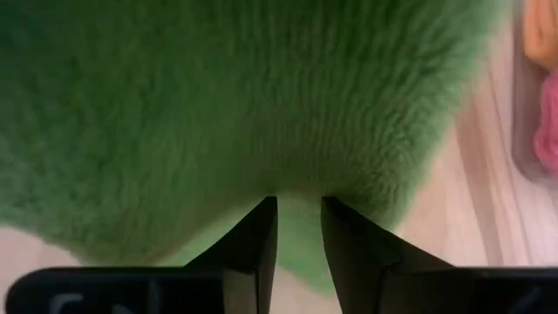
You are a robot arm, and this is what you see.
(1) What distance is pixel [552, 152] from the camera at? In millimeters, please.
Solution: 243 millimeters
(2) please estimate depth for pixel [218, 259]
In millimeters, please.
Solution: 60 millimeters
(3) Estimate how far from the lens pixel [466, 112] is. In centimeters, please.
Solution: 27.9 centimeters
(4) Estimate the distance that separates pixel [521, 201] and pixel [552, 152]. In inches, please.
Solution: 2.1 inches
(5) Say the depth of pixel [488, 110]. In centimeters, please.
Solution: 28.3 centimeters
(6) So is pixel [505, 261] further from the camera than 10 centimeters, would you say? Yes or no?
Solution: Yes
